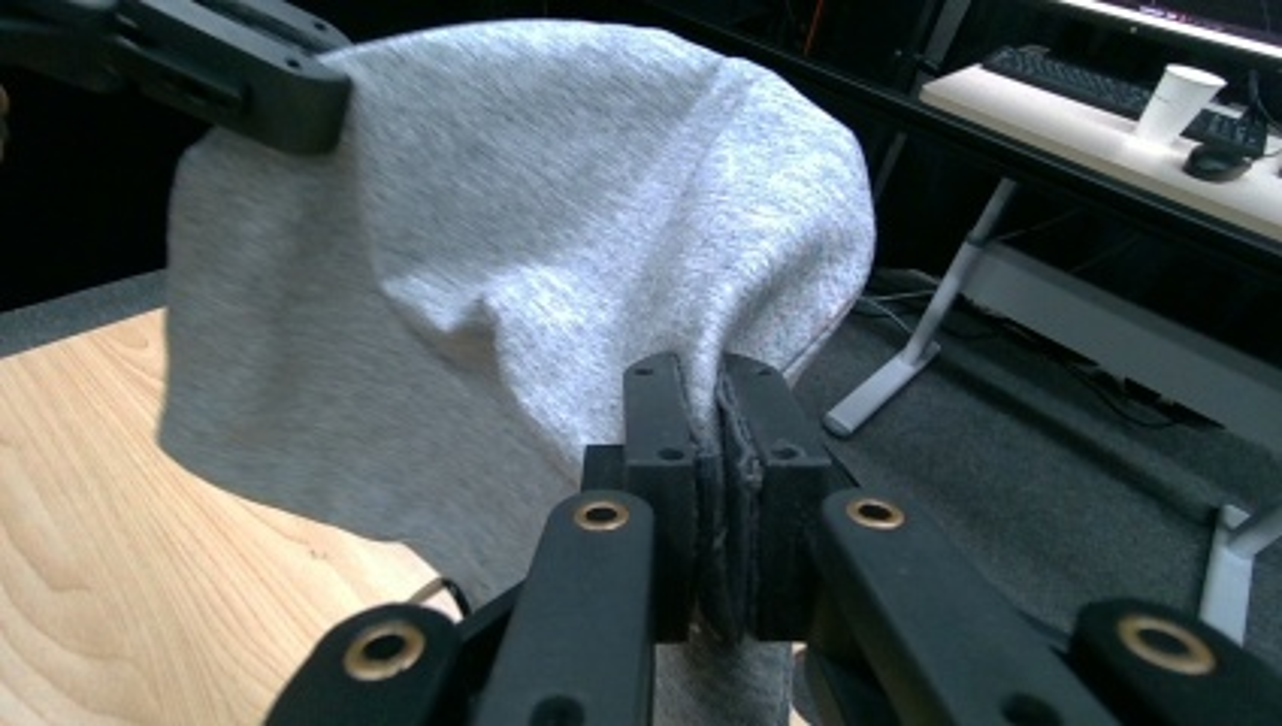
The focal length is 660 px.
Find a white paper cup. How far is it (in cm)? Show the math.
Position in the image: (1189, 101)
Edge pixels: (1154, 95), (1197, 117)
Size in pixels = sqrt((1197 - 1154)^2 + (117 - 95)^2) = 48 px
Physical size: about 6.6 cm
Distance from the camera = focal length * physical size / size in pixels = 660 * 6.6 / 48 = 90.8 cm
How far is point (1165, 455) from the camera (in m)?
1.61
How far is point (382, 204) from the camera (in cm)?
16.5
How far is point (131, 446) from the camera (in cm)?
42.6
